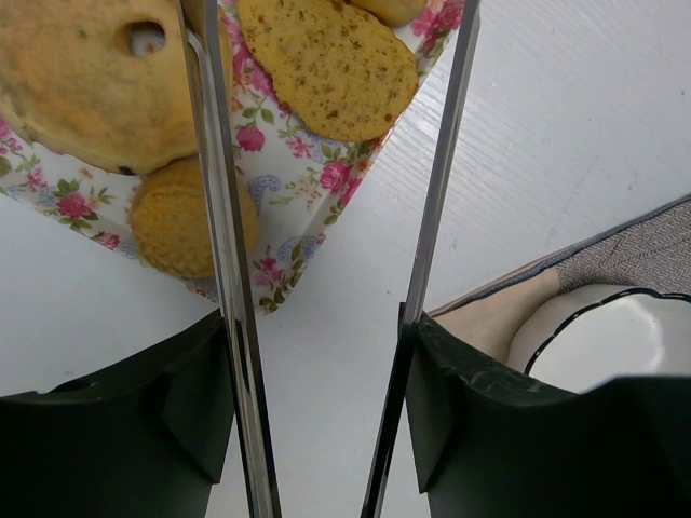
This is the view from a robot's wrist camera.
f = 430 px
1. Where along the depth axis is pixel (231, 44), counting from the camera? Report lengths in m.
about 0.218 m
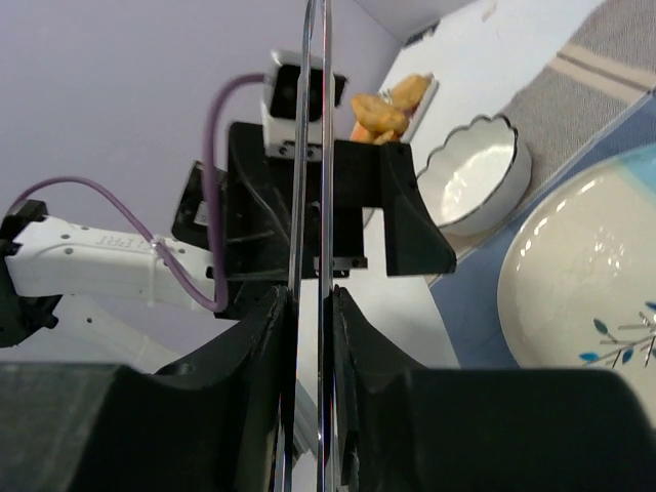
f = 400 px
2. Where along the depth axis is pixel (355, 222), counting from the camera? Report lengths in m.
about 0.301 m
